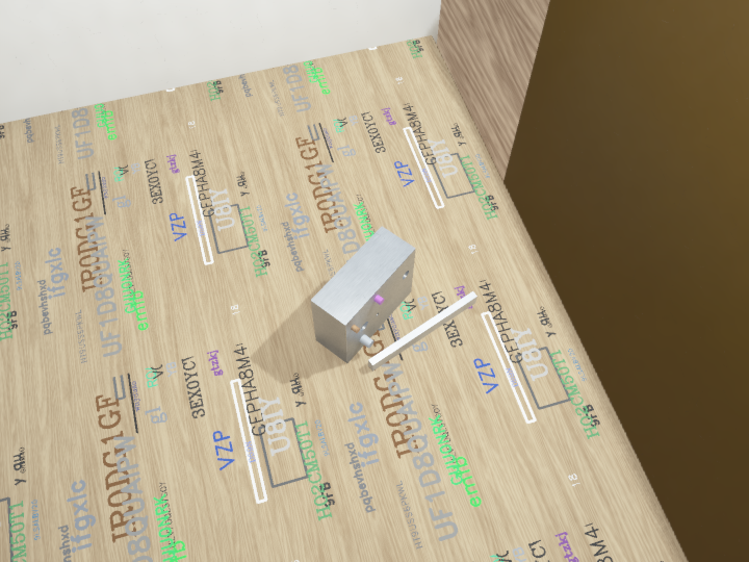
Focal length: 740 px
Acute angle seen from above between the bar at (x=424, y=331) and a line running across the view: 36°
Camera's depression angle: 60°
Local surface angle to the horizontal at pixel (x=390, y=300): 90°
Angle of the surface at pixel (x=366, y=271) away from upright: 90°
